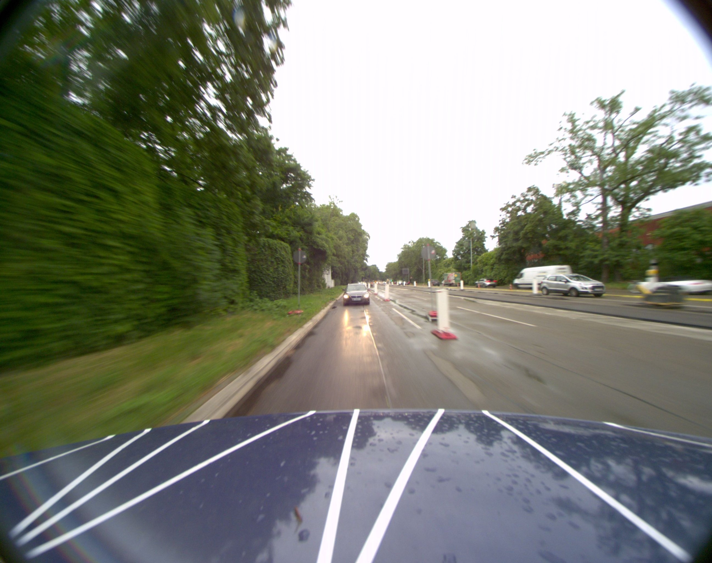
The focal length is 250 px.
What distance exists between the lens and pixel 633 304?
41.8 ft

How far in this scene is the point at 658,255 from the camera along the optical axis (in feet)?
64.8

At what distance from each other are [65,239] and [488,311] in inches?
550

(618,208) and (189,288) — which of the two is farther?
(618,208)

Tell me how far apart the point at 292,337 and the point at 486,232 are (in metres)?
55.9

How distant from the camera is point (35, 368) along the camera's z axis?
3795 mm

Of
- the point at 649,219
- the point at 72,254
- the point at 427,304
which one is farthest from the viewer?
the point at 649,219

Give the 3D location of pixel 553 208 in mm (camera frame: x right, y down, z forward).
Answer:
(21287, -8244, 27166)

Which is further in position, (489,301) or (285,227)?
(285,227)

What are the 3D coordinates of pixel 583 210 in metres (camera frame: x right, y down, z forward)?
(24.13, -7.83, 26.76)

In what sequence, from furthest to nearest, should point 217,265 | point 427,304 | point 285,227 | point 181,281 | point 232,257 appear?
1. point 285,227
2. point 427,304
3. point 232,257
4. point 217,265
5. point 181,281

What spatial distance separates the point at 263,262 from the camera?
55.1 feet

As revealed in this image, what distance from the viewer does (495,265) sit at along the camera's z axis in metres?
44.4

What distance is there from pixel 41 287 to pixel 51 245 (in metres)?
0.67

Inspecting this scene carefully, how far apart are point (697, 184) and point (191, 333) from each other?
4027 cm

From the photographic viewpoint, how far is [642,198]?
23690mm

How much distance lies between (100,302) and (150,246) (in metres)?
1.48

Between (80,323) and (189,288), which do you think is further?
(189,288)

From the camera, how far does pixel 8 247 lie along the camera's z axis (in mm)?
3572

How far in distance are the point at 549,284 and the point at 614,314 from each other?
9.76 meters

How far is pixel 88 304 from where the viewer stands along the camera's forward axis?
434 centimetres

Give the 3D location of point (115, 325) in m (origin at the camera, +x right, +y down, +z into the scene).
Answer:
(-4.62, 0.78, 4.78)

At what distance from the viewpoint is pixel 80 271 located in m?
4.26
